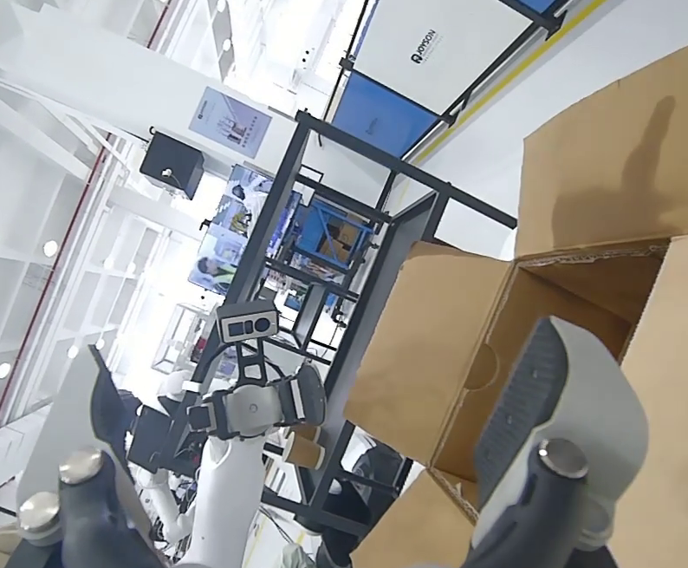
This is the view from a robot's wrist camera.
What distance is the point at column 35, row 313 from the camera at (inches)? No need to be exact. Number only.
189
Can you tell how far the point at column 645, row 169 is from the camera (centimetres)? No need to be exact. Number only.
27
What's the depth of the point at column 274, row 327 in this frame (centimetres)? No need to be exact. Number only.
46
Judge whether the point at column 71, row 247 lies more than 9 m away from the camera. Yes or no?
No
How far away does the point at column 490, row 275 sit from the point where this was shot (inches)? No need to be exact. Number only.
17
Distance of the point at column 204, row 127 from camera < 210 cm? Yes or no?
No
